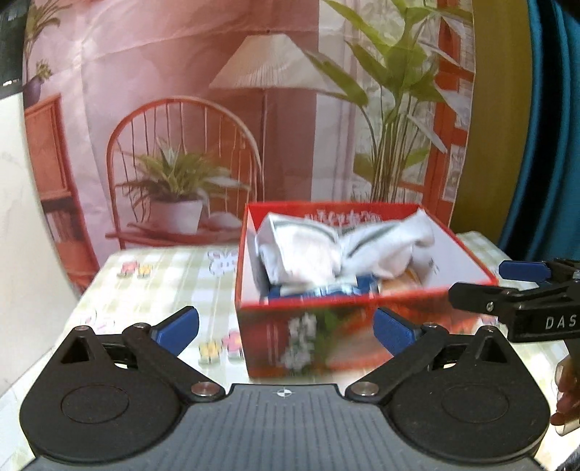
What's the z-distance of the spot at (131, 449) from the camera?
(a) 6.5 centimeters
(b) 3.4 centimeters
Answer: b
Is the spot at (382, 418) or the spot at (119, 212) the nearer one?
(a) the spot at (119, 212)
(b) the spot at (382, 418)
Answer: b
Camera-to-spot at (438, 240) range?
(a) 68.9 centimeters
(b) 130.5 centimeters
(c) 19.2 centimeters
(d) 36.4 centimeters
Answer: d
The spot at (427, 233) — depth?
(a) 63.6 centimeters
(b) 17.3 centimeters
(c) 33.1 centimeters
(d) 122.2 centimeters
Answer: c
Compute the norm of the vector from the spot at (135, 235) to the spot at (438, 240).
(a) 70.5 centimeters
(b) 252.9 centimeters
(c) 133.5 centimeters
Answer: a
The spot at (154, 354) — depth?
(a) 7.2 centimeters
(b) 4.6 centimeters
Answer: a
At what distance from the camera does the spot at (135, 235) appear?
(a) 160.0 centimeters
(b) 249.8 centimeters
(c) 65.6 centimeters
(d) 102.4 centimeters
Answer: c
